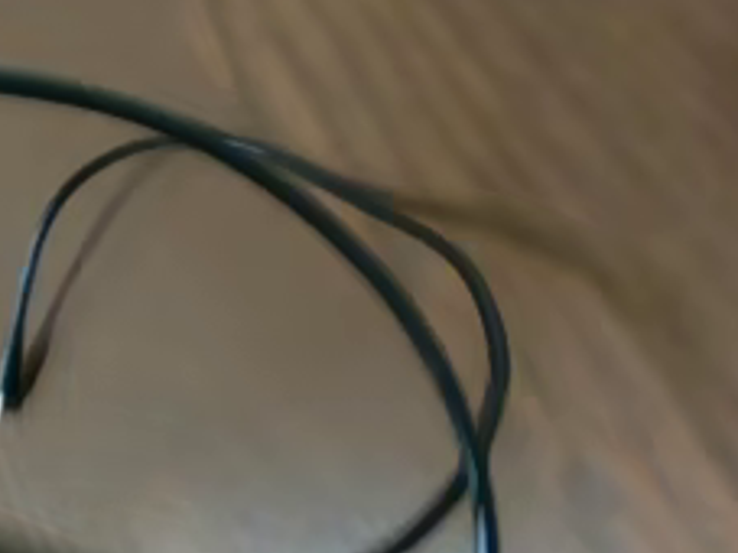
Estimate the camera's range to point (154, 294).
Estimated at 13.8 inches.
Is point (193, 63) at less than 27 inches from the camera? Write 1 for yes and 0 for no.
1
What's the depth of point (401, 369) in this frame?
I'd estimate 11.9 inches.
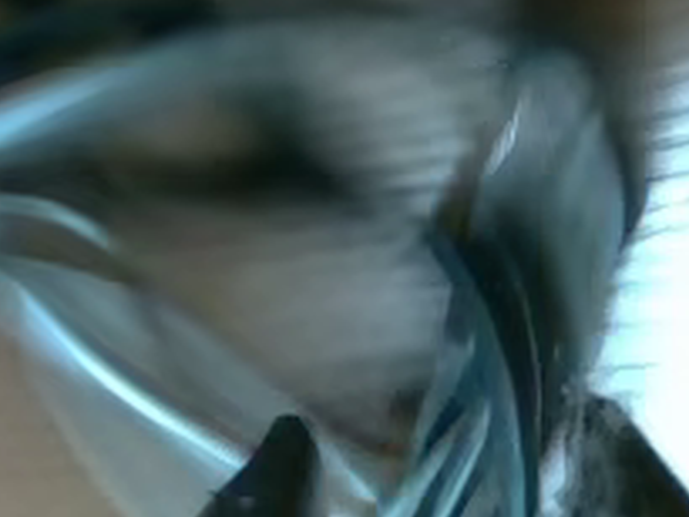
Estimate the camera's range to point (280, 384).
Estimated at 6.7 inches.
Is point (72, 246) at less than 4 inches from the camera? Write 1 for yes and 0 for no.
0
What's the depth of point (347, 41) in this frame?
I'd estimate 5.5 inches.
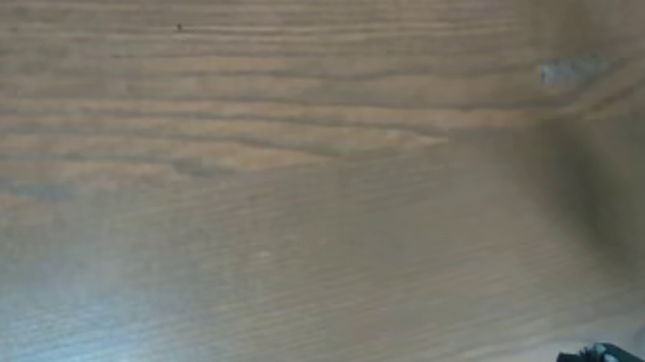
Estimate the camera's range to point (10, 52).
Estimated at 12.9 inches.
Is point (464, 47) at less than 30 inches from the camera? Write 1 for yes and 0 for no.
1
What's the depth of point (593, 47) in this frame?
I'd estimate 21.7 inches.
